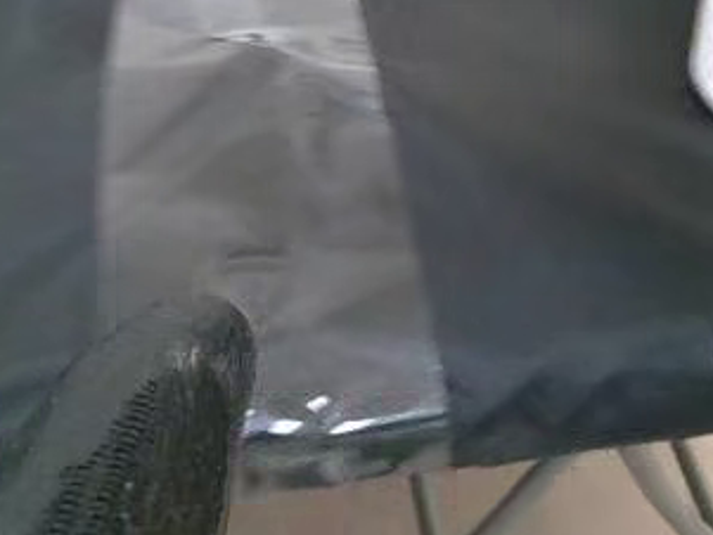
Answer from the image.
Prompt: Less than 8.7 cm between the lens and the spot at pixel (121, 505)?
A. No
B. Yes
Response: B

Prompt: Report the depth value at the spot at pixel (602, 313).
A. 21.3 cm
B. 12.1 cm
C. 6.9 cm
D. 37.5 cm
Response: A

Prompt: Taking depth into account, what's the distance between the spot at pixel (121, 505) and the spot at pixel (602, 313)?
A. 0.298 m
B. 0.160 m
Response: B

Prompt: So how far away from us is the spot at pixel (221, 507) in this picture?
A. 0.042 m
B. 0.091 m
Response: B

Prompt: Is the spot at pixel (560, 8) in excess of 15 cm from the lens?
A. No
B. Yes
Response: B

